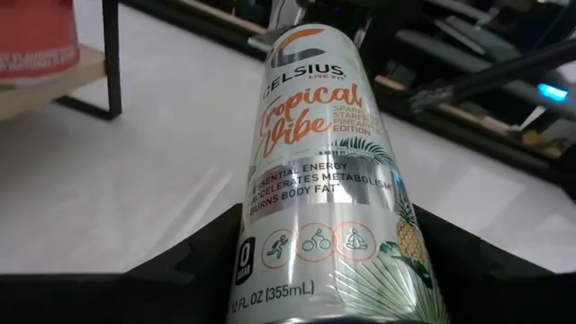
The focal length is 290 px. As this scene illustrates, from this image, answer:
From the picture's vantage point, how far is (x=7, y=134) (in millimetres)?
168

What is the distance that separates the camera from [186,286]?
6.1cm

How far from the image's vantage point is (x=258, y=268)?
2.68 inches

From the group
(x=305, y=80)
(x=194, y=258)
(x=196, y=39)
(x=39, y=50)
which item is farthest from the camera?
(x=196, y=39)

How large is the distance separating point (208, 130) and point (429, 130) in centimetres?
29.1

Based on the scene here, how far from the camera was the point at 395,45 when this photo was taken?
627mm

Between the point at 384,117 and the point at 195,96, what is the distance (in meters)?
0.235

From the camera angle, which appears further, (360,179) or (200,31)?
(200,31)

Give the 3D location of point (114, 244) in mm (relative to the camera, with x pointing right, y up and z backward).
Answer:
(-85, -38, -139)

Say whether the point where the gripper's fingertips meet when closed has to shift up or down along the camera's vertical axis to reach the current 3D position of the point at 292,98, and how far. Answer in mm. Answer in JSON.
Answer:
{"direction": "up", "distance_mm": 42}

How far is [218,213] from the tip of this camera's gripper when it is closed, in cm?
8.3

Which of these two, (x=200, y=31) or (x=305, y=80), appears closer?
(x=305, y=80)

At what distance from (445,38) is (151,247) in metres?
0.765

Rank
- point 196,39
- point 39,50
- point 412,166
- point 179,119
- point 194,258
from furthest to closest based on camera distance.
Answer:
1. point 196,39
2. point 412,166
3. point 179,119
4. point 39,50
5. point 194,258

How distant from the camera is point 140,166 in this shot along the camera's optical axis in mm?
181

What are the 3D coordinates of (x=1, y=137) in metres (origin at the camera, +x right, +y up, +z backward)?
(-0.165, 0.016, -0.165)

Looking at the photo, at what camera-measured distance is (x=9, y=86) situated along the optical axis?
12.8cm

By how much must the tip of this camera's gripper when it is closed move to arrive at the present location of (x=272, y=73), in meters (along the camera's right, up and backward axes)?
(-0.018, 0.056, -0.008)

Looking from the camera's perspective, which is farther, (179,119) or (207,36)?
(207,36)

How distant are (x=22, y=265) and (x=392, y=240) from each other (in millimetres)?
147

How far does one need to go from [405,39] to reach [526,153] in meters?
0.347

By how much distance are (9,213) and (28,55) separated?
0.073 m

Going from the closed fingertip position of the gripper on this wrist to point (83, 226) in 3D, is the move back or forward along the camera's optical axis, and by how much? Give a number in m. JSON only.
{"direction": "forward", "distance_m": 0.031}

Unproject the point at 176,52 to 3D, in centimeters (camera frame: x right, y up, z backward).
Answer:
(-12.9, 12.7, -32.8)

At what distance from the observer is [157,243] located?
0.478 feet

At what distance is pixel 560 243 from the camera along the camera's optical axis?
27.0 centimetres

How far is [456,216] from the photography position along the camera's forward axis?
25.3 centimetres
